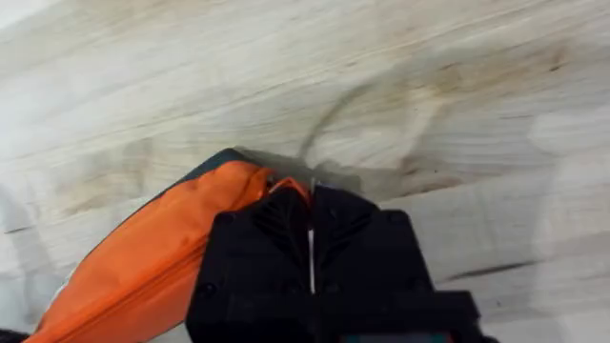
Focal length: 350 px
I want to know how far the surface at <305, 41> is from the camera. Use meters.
From the viewpoint of this photo, the surface at <305, 41> is 0.252m away.
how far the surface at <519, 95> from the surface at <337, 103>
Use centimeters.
The surface at <337, 103> lies at a distance from the surface at <519, 95> of about 11.6cm.
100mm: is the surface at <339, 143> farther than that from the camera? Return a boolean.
true
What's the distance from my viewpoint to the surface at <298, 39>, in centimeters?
The distance from the camera to the surface at <298, 39> is 25.3cm.
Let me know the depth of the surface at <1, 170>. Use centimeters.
In this image, the depth of the surface at <1, 170> is roughly 33.0cm.
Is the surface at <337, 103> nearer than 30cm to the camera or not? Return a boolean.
true
